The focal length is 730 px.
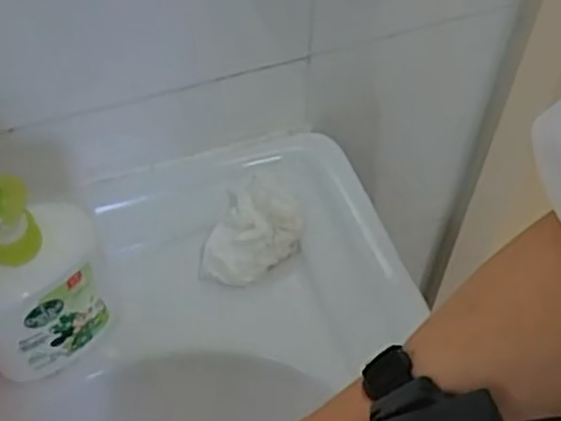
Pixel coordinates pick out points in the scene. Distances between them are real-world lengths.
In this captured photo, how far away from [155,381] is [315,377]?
0.116m

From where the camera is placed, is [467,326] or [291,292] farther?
[291,292]

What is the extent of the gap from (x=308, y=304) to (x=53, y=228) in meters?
0.203

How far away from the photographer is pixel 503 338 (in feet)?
1.077

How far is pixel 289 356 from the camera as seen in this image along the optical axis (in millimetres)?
529

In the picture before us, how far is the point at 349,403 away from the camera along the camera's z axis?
367 millimetres

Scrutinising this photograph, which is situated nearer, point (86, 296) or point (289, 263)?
point (86, 296)

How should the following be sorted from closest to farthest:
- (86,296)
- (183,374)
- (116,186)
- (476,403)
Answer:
(476,403)
(86,296)
(183,374)
(116,186)

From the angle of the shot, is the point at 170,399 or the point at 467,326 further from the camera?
the point at 170,399

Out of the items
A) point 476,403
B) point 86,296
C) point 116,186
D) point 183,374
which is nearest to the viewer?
point 476,403

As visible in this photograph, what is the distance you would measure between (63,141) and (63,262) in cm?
16.2

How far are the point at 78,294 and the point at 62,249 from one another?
3.3 cm

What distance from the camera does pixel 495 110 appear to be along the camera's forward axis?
70.1 centimetres

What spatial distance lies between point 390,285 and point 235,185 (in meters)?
0.143

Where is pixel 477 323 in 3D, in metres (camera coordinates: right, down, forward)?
(0.090, 0.052, 0.335)

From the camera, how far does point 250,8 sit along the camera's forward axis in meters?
0.779

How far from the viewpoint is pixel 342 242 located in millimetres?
556

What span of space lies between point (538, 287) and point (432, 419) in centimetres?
7.5

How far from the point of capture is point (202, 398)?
0.530 metres

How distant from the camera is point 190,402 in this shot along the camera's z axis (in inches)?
20.88

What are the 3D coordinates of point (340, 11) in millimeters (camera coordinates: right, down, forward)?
(67, -225, 826)

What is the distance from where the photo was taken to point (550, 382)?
33.0cm

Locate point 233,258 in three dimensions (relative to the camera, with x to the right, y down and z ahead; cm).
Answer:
(-3.5, 3.6, 54.0)
